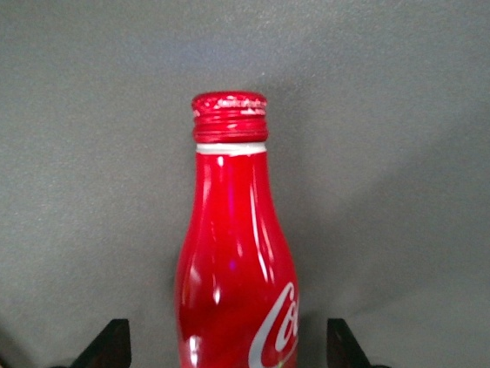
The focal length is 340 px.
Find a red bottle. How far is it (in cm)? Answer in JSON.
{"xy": [237, 287], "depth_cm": 12.0}
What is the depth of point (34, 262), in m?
0.17
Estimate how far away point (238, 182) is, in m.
0.12
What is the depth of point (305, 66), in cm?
14.6
